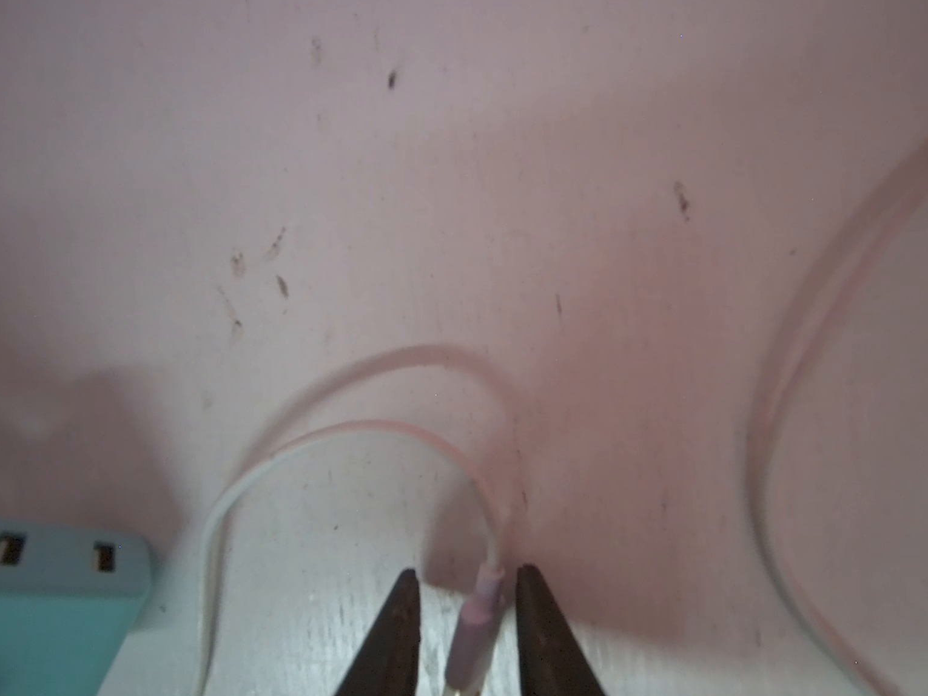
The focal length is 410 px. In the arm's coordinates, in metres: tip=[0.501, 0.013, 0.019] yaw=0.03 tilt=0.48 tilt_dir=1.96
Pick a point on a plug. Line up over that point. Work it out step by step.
Plug: pixel (478, 630)
Spot straight below the gripper: (477, 584)
Error right in the image ≈ 0.001 m
Error up in the image ≈ -0.008 m
Image right, in the arm's axes = (cos(yaw), sin(yaw)) = (cos(0.03), sin(0.03)) = (1.000, 0.030)
Image up, in the arm's axes = (-sin(yaw), cos(yaw)) = (-0.030, 1.000)
Move = error right × image right + error up × image up = 0.001 × (1.000, 0.030) + (-0.008) × (-0.030, 1.000) = (0.001, -0.008) m
Target = tip + move = (0.501, 0.013) + (0.001, -0.008) = (0.502, 0.005) m
Length of the move = √(0.001² + (-0.008)²) = 0.008 m
Lined up before moving (within 0.02 m)? 0.008 < 0.02, so yes
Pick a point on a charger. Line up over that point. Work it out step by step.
Charger: pixel (24, 594)
Spot straight below the gripper: (477, 584)
Error right in the image ≈ -0.101 m
Error up in the image ≈ -0.001 m
Image right, in the arm's axes = (cos(yaw), sin(yaw)) = (cos(0.03), sin(0.03)) = (1.000, 0.030)
Image up, in the arm's axes = (-sin(yaw), cos(yaw)) = (-0.030, 1.000)
Move = error right × image right + error up × image up = -0.101 × (1.000, 0.030) + (-0.001) × (-0.030, 1.000) = (-0.101, -0.004) m
Target = tip + move = (0.501, 0.013) + (-0.101, -0.004) = (0.400, 0.009) m
Length of the move = √((-0.101)² + (-0.004)²) = 0.101 m
Lined up before moving (within 0.02 m)? 0.101 ≥ 0.02, so no
